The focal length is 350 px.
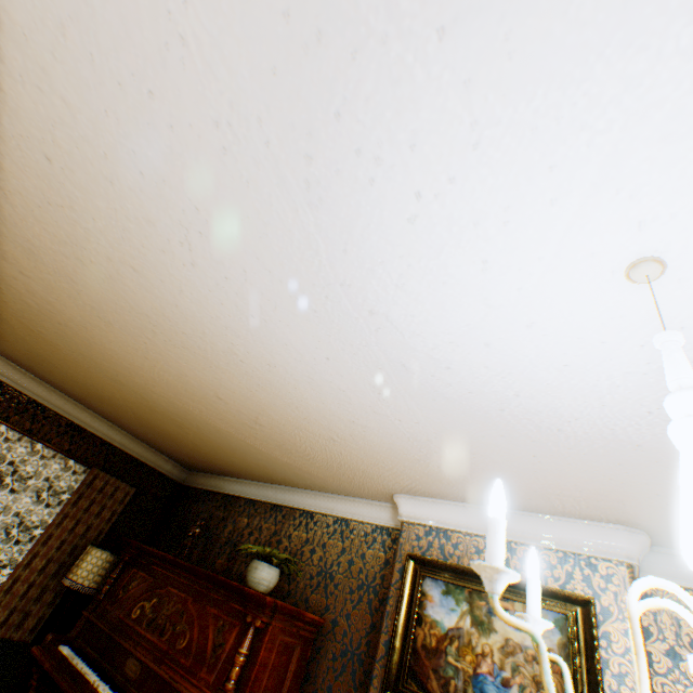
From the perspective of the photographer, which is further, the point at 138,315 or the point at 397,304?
the point at 138,315

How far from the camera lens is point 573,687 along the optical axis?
7.14ft

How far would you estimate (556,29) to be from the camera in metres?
0.79

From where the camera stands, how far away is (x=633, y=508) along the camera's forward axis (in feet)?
7.52

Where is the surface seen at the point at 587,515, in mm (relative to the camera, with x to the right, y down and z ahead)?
(1798, 1265, 2586)

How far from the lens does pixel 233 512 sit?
5.05 m

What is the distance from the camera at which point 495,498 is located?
678mm

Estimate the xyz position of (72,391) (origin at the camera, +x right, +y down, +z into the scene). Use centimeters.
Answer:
(-356, 58, 450)

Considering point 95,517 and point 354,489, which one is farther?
point 95,517

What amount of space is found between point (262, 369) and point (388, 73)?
6.20 feet

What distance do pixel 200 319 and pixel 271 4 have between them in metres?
1.65

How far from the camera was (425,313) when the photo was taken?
156 cm

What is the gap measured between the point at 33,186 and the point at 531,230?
2.31 m

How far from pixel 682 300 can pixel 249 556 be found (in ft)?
16.1

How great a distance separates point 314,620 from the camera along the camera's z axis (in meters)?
3.29

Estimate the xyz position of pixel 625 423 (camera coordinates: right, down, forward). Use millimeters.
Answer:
(1370, 380, 1702)

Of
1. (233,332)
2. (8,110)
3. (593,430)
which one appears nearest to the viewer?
(8,110)

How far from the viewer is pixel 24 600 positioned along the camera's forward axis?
4188 millimetres

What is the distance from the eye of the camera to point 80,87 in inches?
49.4

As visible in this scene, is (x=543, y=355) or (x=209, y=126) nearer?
(x=209, y=126)

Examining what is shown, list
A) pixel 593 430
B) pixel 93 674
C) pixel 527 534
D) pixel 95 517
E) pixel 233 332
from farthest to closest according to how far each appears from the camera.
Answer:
pixel 95 517 → pixel 93 674 → pixel 527 534 → pixel 233 332 → pixel 593 430

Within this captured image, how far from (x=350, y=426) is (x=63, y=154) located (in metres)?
2.26

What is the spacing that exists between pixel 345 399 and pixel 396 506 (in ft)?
6.72
